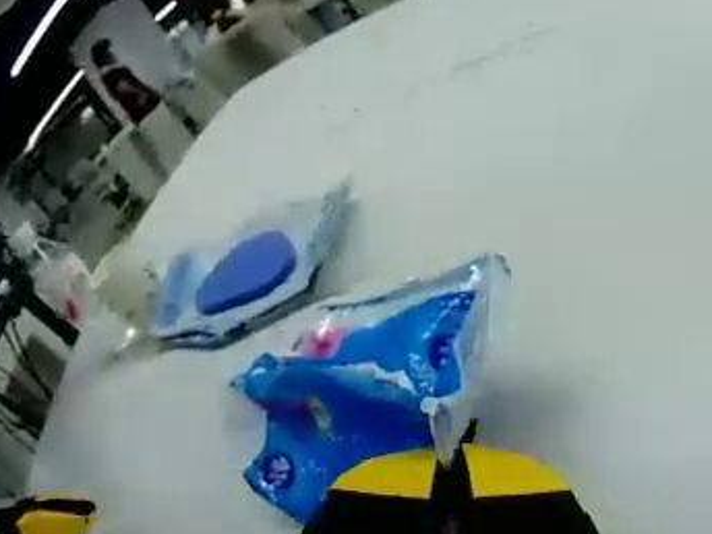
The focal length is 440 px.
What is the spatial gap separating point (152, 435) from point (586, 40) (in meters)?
0.54

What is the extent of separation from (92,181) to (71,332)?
3888 millimetres

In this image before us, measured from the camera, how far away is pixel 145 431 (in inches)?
12.74

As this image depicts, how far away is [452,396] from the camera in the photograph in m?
0.11

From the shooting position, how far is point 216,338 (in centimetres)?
33.6

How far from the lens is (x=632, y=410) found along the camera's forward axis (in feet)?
0.47

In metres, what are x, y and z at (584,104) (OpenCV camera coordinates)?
(0.171, -0.124, 0.283)

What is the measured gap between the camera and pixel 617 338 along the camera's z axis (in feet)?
0.55

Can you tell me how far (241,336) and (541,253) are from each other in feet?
0.74

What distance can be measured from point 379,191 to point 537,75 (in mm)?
182

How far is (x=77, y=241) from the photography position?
13.849 ft

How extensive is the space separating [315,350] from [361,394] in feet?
0.09

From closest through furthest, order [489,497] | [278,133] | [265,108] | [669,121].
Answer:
[489,497] < [669,121] < [278,133] < [265,108]

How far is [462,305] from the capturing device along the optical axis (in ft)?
0.42

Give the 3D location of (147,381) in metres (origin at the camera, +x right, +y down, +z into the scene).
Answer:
(-0.199, 0.108, 0.371)

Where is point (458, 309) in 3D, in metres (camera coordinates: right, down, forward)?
(0.030, 0.013, 0.126)

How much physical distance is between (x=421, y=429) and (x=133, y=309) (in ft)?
1.20

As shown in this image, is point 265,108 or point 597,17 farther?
point 265,108

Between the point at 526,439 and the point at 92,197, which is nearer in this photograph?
the point at 526,439

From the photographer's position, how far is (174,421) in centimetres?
30.9

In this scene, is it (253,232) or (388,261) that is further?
(253,232)

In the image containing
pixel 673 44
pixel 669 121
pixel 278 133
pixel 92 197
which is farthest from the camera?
pixel 92 197

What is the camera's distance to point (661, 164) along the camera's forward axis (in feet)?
0.68
